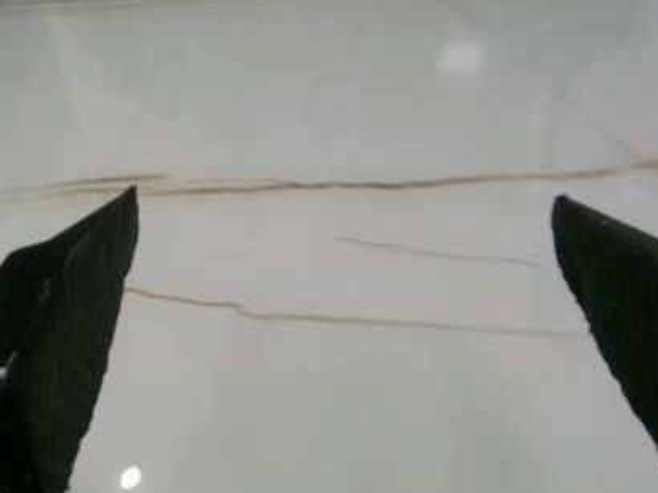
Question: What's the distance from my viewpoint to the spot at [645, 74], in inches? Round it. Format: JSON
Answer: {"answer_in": 15}

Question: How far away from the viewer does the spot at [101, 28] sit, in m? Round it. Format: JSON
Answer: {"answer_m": 0.62}

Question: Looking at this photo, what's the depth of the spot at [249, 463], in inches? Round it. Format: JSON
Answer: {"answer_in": 10}

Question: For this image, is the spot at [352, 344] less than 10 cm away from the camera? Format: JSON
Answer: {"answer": false}

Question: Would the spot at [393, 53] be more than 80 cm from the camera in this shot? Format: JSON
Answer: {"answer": false}

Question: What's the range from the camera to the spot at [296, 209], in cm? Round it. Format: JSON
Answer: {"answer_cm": 35}

